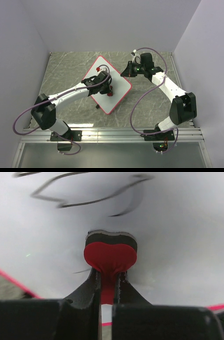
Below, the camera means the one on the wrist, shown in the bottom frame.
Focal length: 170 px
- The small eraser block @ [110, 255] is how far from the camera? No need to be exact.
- 12 centimeters
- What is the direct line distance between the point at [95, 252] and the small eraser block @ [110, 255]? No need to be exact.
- 1 centimeter
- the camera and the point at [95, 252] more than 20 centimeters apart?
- No
